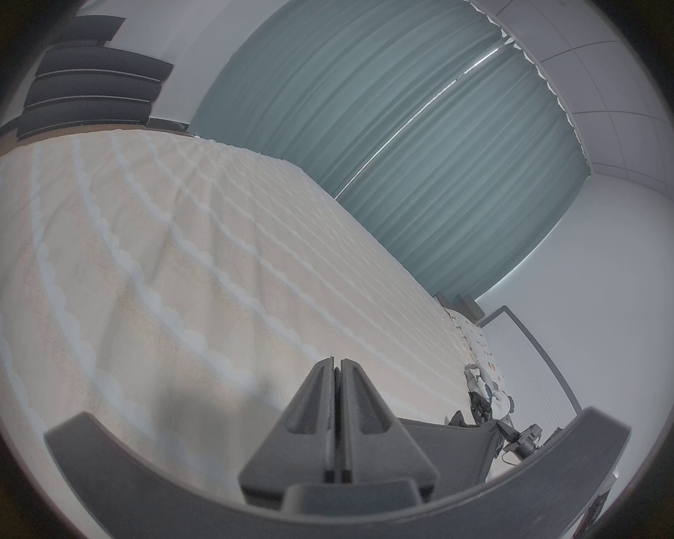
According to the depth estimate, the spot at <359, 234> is 91 cm from the camera.
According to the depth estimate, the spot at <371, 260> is 73 cm from the camera.
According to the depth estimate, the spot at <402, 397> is 27 cm from the camera.
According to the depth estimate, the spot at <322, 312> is 29 cm from the camera.
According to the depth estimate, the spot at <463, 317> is 125 cm from the camera.
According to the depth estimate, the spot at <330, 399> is 6 cm from the camera.
